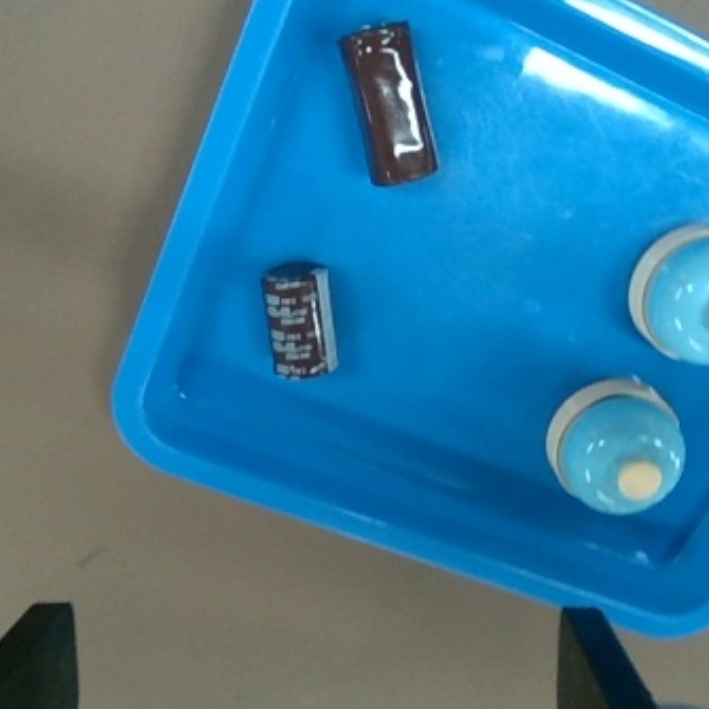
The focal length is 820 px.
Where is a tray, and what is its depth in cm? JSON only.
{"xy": [202, 439], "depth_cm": 38.1}
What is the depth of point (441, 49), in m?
0.343
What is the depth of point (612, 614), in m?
0.426
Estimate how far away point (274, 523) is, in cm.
42.4
